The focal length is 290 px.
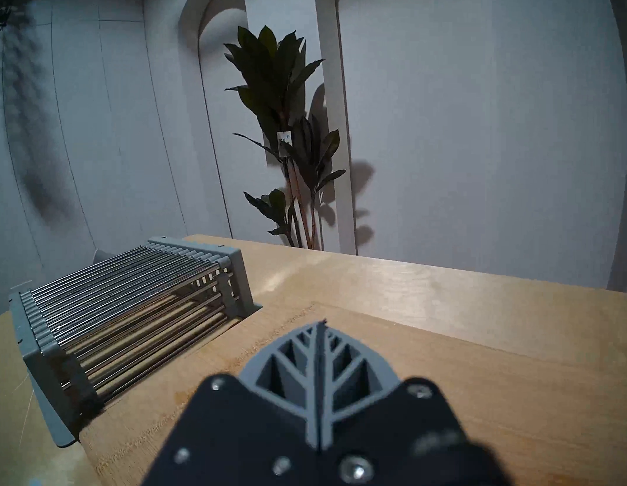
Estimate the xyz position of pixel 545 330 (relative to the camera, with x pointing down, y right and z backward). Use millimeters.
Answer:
(87, 232, -251)

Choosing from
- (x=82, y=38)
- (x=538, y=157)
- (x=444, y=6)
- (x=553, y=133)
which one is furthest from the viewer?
(x=82, y=38)

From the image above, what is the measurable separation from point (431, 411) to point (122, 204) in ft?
8.63

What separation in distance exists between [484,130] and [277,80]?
99.0 cm

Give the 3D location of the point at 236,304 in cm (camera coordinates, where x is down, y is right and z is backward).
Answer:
(7.4, -9.3, -34.4)

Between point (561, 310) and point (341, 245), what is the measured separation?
142.9cm

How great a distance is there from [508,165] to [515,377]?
3.866 feet

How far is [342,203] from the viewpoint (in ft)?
5.44

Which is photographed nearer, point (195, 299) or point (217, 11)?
point (195, 299)

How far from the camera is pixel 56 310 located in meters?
0.25

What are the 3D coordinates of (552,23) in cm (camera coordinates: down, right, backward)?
(-80.7, 86.5, -78.1)

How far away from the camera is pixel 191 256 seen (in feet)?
1.14

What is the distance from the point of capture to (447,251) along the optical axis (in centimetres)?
149.8

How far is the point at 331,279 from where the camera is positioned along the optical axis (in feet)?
1.40

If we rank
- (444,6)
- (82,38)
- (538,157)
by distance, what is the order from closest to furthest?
(538,157) → (444,6) → (82,38)

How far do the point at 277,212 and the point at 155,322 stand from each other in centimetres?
124.7

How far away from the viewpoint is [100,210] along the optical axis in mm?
2041

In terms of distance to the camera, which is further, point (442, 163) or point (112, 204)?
point (112, 204)

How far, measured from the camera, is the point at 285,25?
1.42 m

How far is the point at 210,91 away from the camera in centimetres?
218.2

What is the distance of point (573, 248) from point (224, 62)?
2.40 metres

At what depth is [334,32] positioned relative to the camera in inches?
56.20

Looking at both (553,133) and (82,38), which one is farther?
(82,38)
